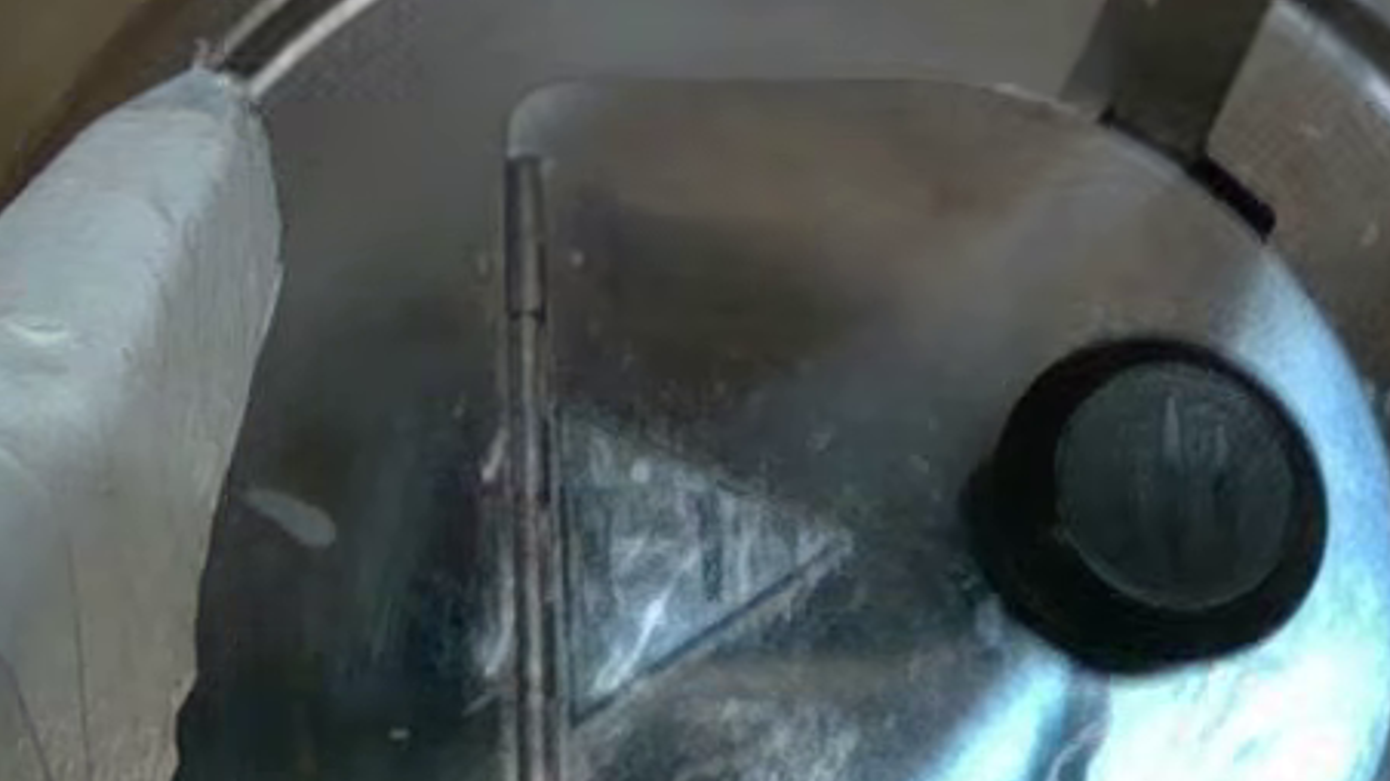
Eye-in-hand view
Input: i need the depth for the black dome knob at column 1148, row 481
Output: About 25.2 cm.
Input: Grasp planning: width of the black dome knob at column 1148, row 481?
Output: About 4.3 cm.
